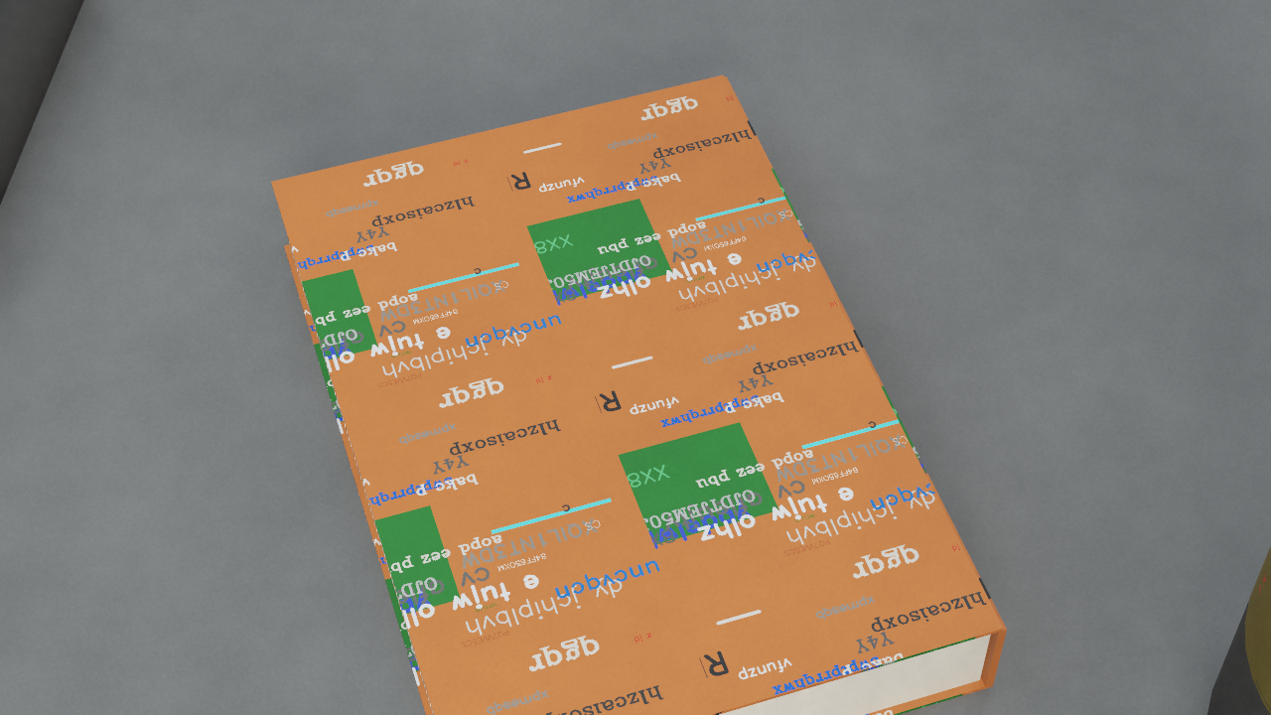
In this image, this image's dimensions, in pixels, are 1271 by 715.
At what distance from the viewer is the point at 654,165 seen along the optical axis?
0.566 meters

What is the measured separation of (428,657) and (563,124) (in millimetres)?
166

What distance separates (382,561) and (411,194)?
0.100 metres

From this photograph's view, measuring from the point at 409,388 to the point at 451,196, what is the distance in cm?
6.4

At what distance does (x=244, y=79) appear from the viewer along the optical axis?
0.624 meters

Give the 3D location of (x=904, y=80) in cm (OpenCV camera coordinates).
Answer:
(7.8, -8.0, 62.3)

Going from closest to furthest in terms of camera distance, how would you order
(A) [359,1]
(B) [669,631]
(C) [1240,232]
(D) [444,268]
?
(B) [669,631] → (D) [444,268] → (C) [1240,232] → (A) [359,1]

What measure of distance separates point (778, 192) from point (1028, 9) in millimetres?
129

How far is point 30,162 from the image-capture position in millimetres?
604

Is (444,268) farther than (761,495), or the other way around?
(444,268)

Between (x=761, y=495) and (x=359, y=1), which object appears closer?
(x=761, y=495)

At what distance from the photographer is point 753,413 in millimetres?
515

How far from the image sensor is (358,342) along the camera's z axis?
0.529m

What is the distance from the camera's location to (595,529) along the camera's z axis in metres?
0.495

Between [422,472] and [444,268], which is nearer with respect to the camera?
[422,472]

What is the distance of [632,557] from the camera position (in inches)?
19.29

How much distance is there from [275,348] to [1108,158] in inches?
9.30

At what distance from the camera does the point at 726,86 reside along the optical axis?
1.917ft

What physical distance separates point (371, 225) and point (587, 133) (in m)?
0.064

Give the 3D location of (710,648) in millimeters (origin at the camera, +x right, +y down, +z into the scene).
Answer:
(17, 64, 475)

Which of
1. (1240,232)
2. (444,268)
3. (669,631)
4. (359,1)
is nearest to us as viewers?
(669,631)

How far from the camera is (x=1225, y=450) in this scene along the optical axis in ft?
1.773

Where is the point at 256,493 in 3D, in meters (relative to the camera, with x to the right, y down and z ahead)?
(-0.094, 0.034, 0.534)
